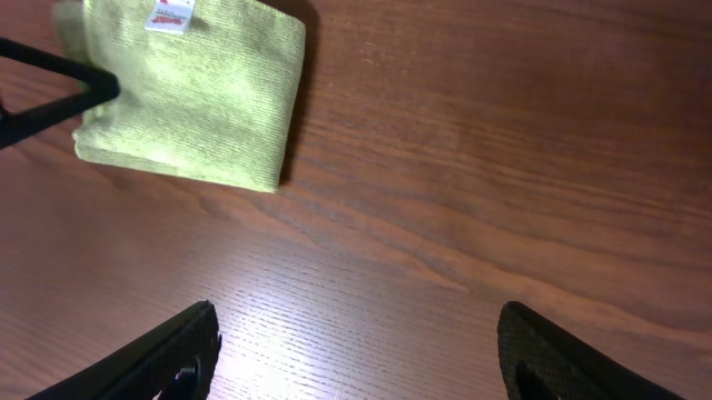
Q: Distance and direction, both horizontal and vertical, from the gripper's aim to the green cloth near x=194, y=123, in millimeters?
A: Roughly 111 millimeters left and 15 millimeters up.
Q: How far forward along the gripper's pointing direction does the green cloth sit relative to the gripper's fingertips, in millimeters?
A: That'd be 176 millimeters.
